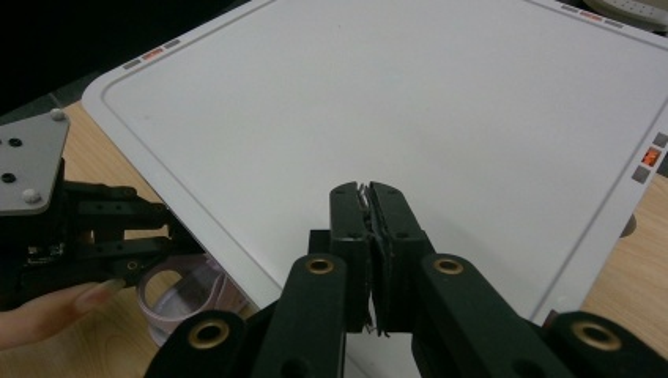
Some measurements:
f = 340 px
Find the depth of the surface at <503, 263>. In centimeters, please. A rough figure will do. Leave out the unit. 12
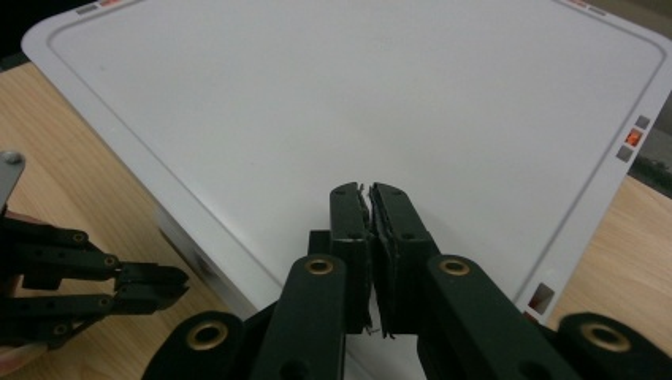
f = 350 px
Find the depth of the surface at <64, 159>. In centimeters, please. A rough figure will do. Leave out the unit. 33
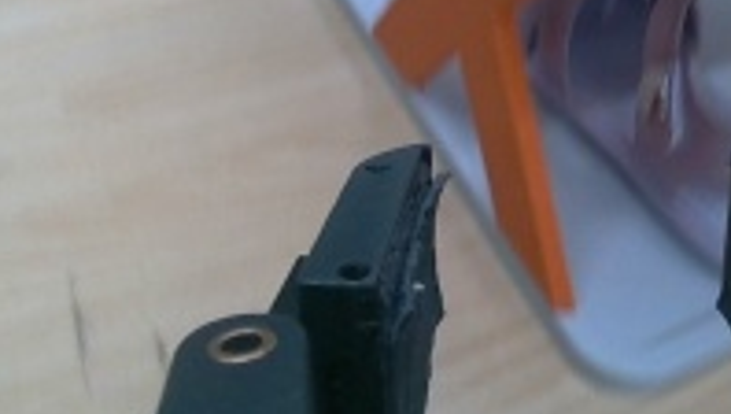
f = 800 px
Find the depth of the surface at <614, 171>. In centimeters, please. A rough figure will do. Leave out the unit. 27
